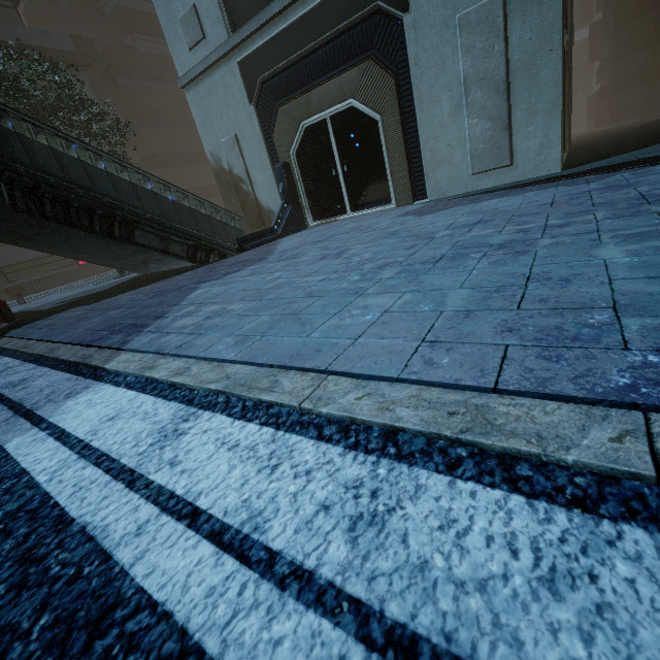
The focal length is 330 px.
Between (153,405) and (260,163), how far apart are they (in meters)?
12.4

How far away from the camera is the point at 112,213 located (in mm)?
7047

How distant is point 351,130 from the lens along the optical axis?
1017 cm

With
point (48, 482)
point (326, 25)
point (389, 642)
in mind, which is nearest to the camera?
point (389, 642)

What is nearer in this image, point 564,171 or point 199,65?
point 564,171

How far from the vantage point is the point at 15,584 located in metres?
1.09

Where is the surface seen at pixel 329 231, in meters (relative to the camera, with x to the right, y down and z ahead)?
(-0.01, -2.65, 8.87)

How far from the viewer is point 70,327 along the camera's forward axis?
17.3 feet

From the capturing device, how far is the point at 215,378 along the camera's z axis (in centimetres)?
212

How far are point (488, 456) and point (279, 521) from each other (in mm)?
713

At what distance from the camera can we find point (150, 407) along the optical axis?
208 centimetres

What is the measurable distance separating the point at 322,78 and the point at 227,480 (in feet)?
38.9

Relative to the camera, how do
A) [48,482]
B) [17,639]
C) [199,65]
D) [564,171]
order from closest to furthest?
[17,639] → [48,482] → [564,171] → [199,65]

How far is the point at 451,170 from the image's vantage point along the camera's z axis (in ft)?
29.9

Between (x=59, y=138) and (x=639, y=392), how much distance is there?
367 inches

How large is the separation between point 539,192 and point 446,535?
653 centimetres

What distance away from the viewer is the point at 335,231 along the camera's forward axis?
845 cm

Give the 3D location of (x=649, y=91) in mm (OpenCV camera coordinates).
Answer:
(33247, -24868, 34375)

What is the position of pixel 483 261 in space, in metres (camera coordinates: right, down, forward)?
(1.33, -0.60, 2.87)

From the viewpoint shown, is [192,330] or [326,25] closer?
[192,330]

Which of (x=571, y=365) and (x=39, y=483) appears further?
(x=39, y=483)

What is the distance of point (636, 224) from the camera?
272 cm

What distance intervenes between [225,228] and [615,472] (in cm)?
1024
